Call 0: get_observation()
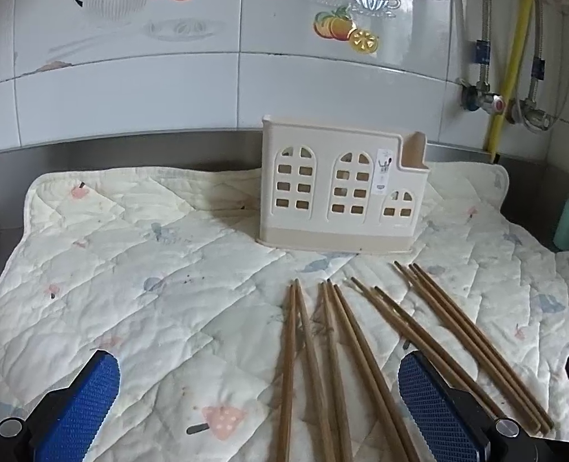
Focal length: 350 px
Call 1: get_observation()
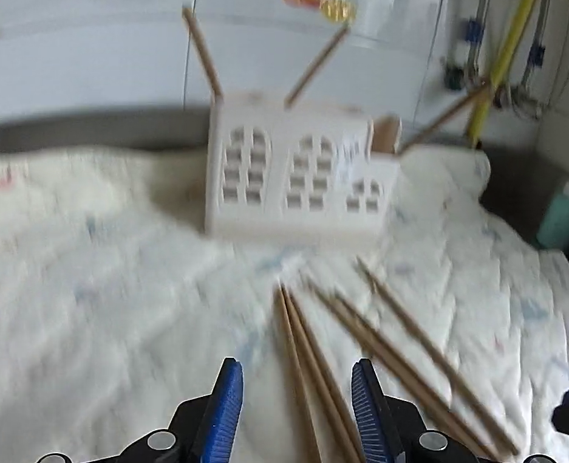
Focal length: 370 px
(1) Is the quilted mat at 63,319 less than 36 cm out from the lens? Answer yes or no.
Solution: yes
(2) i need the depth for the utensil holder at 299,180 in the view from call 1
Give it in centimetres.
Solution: 35.1 cm
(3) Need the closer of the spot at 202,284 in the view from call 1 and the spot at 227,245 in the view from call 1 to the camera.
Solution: the spot at 202,284 in the view from call 1
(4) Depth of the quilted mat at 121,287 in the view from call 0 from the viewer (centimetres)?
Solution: 30.3 cm
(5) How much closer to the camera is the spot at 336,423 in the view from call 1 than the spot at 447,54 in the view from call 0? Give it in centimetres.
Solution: 26.3 cm
